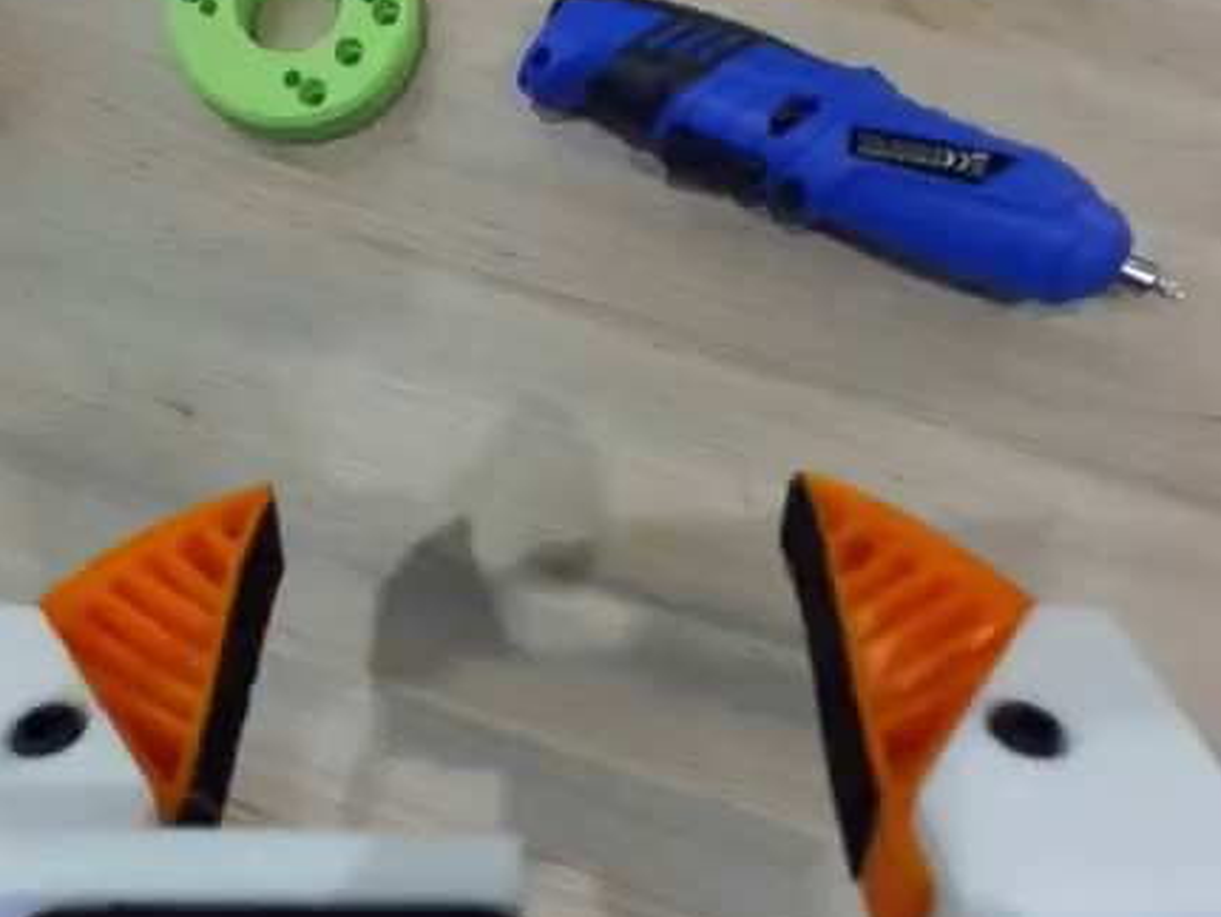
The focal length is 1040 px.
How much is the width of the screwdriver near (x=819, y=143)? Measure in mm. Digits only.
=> 51
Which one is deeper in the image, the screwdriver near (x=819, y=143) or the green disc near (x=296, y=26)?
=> green disc
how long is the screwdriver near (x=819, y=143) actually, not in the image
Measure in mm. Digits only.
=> 226
